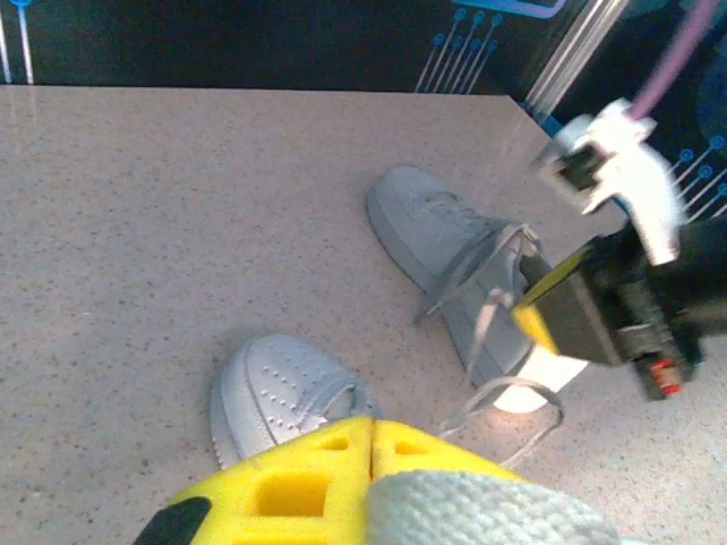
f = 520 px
The point at x=304, y=34 has a depth from the camera of 61cm.
The z-distance from the camera to the point at x=504, y=240 is 41cm.
From the look of it, the point at x=102, y=507 is 30cm from the camera.
From the look of it, the point at x=211, y=532 is 6cm from the camera.
The camera is separated from the point at x=372, y=215 by 54cm.
The point at x=545, y=19 sits 79cm from the camera.
In this image, the depth of the point at x=164, y=31 is roughly 53cm.
The direct distance between the point at x=545, y=19 and the point at x=304, y=34 works out to 41cm.
